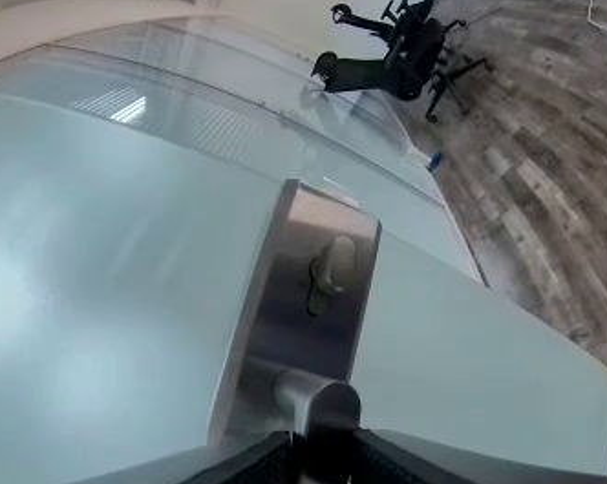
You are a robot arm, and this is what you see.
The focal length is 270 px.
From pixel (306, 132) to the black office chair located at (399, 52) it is 1.04 m.
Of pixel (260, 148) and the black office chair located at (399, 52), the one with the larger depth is the black office chair located at (399, 52).
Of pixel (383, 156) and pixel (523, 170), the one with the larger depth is pixel (383, 156).
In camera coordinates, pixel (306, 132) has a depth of 1.36 m.
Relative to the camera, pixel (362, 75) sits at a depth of 2.04 m.
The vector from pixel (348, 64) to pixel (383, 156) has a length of 1.03 m.
